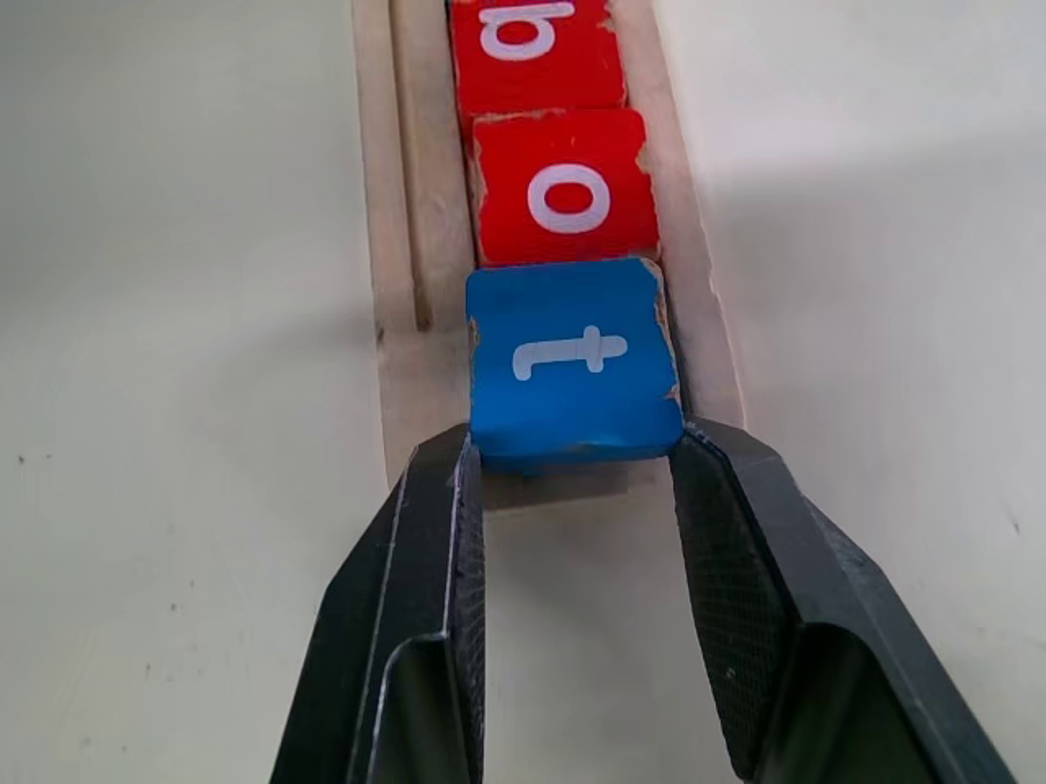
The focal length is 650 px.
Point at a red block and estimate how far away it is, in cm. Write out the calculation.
Position in the image: (564, 195)
Edge pixels: (475, 191), (651, 183)
Size in pixels = √((651 − 475)² + (191 − 183)²) = 176 px
Physical size ≈ 3.1 cm
Depth = focal length × physical size ÷ size in pixels = 650 × 3.1 ÷ 176 = 11.4 cm
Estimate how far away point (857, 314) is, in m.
0.120
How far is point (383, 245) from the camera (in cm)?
12.1
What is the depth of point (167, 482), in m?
0.112
